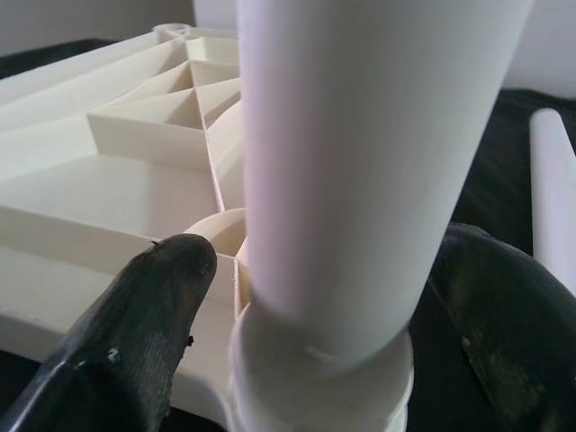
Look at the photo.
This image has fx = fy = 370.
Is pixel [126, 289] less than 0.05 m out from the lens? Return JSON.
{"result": false}
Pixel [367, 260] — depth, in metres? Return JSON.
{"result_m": 0.061}
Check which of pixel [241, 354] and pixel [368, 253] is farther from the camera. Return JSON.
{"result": "pixel [241, 354]"}
